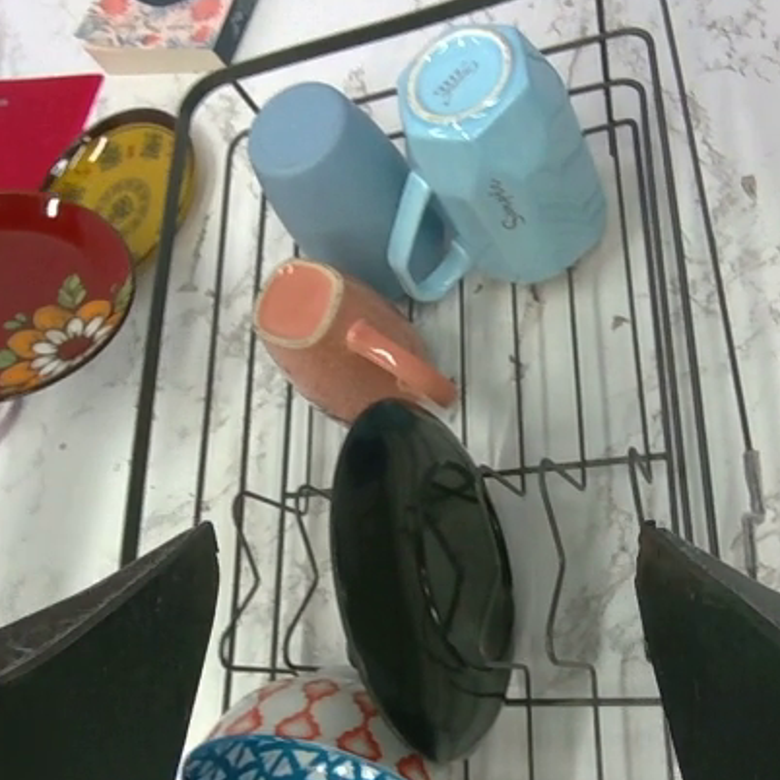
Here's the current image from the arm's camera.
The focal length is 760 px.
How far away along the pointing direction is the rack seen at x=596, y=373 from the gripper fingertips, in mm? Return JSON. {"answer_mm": 205}
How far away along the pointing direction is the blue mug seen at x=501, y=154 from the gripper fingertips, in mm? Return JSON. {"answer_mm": 217}
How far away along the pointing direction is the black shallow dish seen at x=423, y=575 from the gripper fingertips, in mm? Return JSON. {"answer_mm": 62}
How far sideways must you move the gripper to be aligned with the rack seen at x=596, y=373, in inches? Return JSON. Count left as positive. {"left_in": -3.5}
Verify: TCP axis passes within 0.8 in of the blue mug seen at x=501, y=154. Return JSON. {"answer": false}
